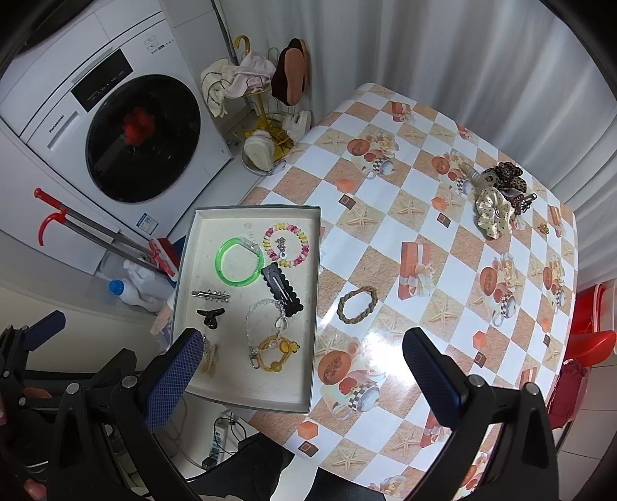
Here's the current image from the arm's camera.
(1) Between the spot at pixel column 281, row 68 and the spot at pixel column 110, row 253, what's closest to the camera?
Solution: the spot at pixel column 281, row 68
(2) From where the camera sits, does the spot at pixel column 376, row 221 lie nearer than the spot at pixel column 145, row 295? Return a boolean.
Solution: true
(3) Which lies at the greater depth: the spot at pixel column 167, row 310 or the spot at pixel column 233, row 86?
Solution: the spot at pixel column 233, row 86
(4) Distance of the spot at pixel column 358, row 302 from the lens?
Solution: 0.331 meters
